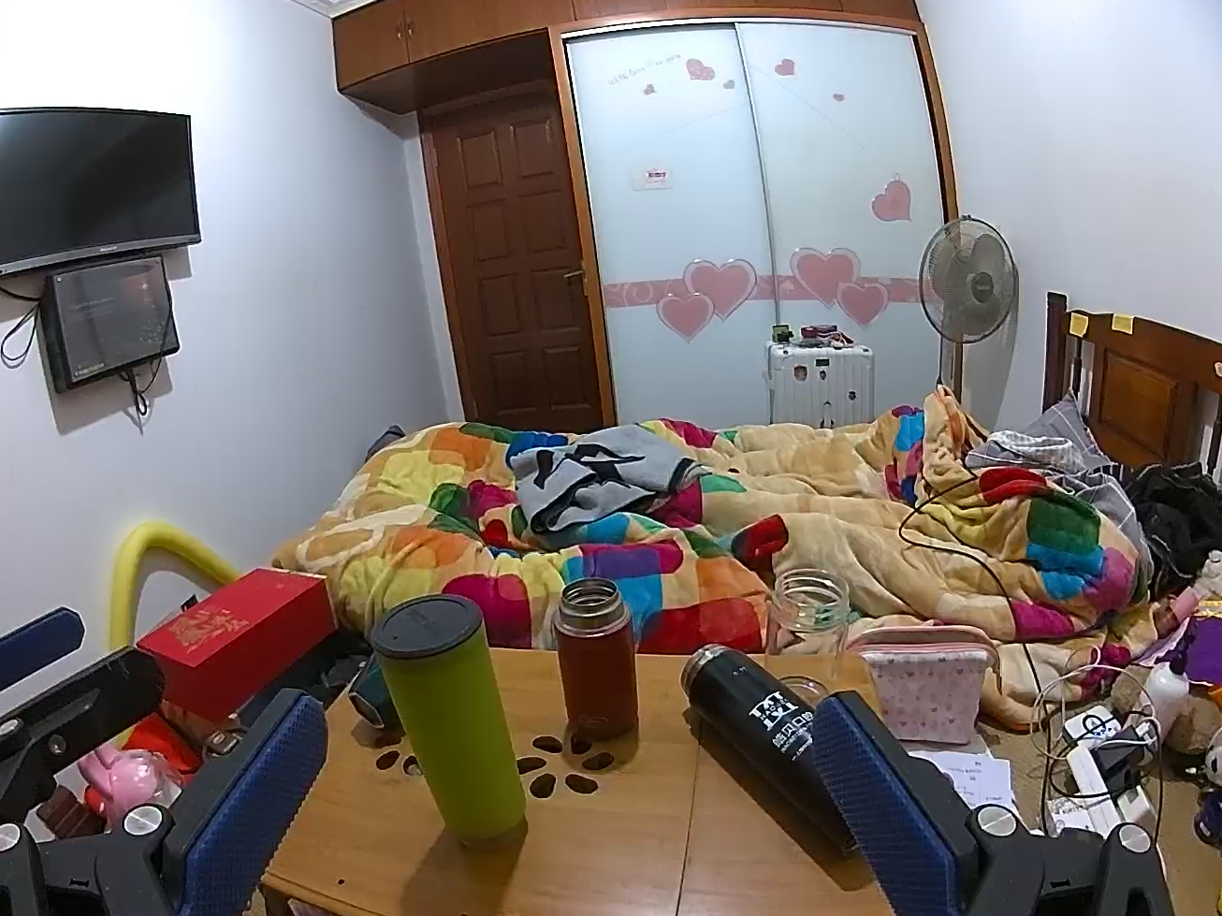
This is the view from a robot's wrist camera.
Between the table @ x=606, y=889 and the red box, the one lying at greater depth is the red box.
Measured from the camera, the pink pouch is 55.7cm away.
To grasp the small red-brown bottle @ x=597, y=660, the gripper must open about 5.8cm.
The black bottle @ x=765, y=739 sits 36.9cm from the camera.
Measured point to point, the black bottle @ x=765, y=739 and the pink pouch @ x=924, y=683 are 33.4cm apart.
